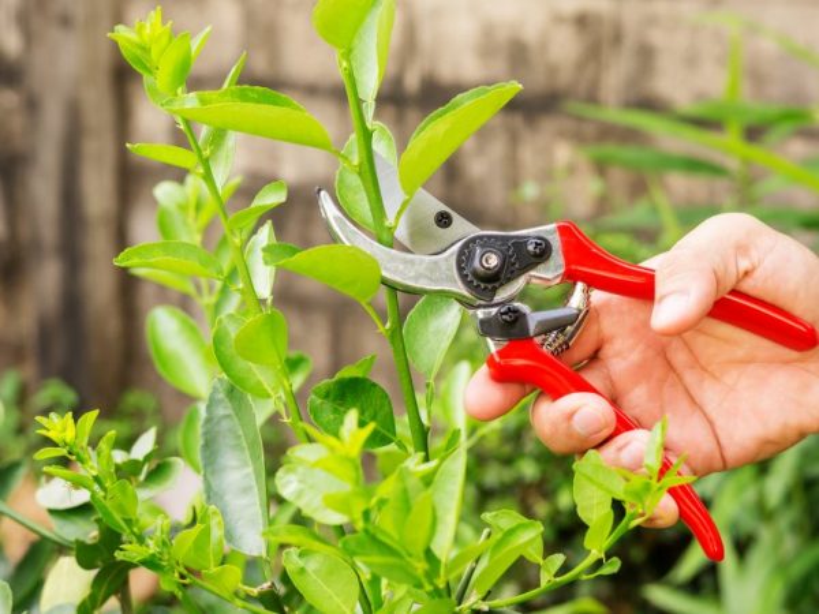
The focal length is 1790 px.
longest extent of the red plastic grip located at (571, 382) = 11.7 cm
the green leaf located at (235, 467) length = 5.9 cm
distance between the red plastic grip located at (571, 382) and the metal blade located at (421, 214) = 8.9 cm
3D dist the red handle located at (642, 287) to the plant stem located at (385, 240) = 17.3 cm
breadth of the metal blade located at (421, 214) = 2.2 cm
